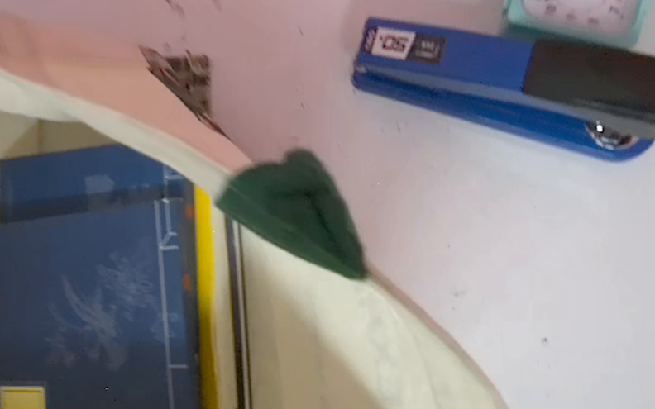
1. What depth does the camera see the point at [556, 349] at? I need it in centimeters. Round it. Format: JSON
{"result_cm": 30}
2. How much distance separates the camera from the point at [521, 122]? I need it in centimeters. Round it. Format: JSON
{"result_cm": 29}
3. Need depth of the point at [160, 314] from the camera. I need it in centimeters. Round it. Format: JSON
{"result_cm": 24}
4. please estimate depth for the point at [162, 376]
I need it in centimeters. Round it. Format: JSON
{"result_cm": 24}
